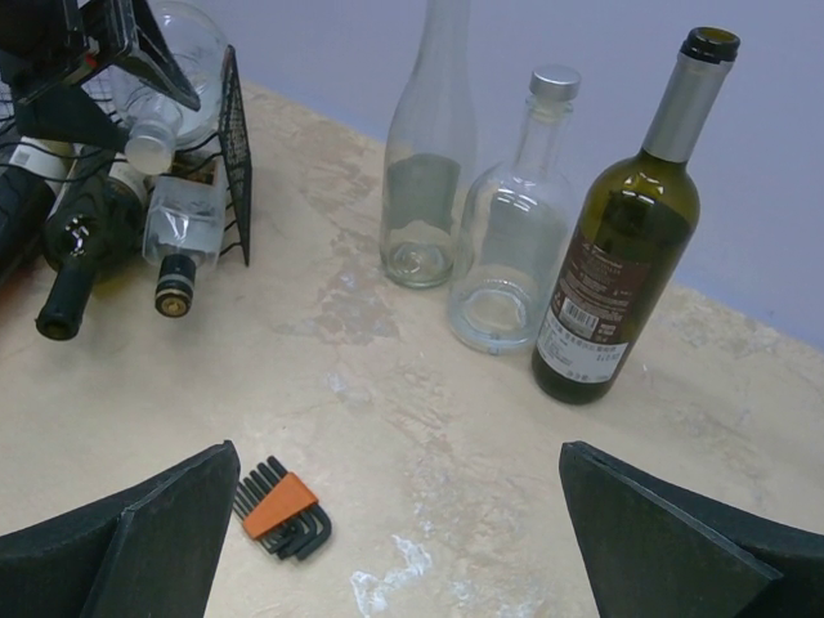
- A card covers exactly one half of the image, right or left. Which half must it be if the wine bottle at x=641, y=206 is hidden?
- Right
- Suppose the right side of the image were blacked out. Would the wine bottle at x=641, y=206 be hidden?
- Yes
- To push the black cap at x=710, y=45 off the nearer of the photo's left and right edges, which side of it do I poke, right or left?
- Left
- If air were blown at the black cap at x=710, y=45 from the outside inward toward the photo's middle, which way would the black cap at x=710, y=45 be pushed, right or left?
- Left
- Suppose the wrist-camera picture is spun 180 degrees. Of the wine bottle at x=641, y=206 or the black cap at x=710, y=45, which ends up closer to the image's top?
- The wine bottle
